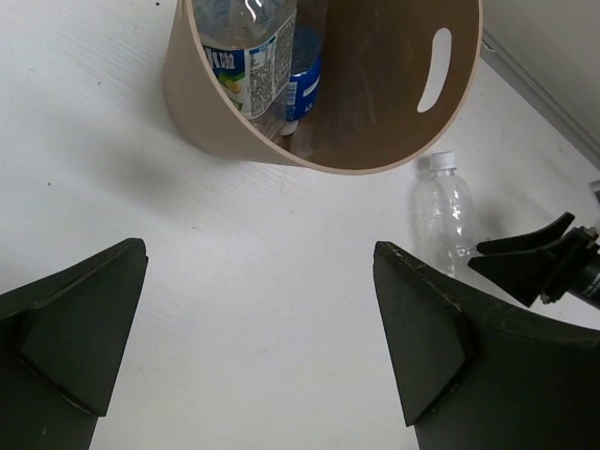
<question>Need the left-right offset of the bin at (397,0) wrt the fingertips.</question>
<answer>9.9 cm right.</answer>
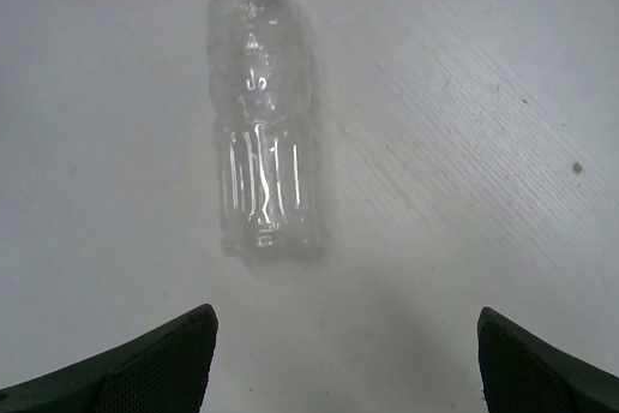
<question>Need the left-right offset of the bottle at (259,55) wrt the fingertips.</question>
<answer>7.2 cm left.</answer>
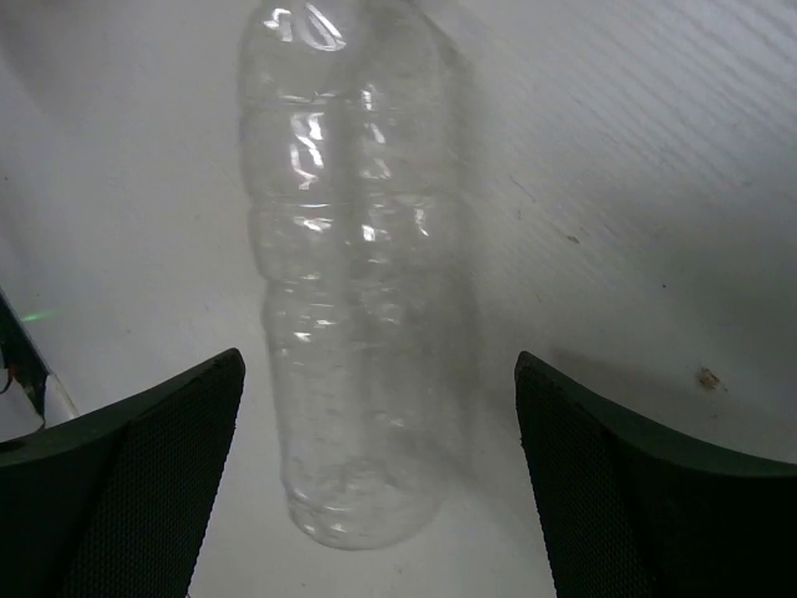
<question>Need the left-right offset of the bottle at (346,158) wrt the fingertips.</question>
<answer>1.5 cm left.</answer>
